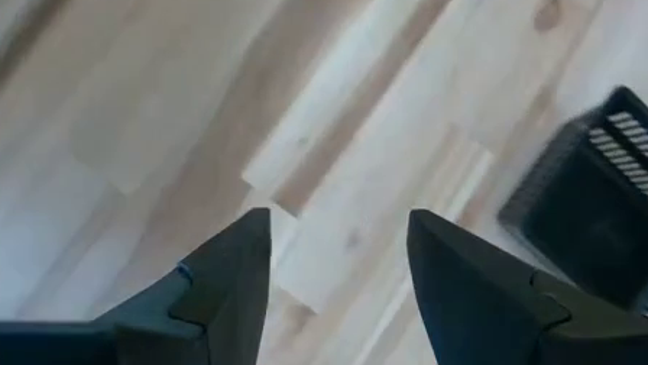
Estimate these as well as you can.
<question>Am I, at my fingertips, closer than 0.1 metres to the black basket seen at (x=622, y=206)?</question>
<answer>nope</answer>
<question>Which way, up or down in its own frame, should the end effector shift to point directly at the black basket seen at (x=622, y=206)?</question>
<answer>down</answer>
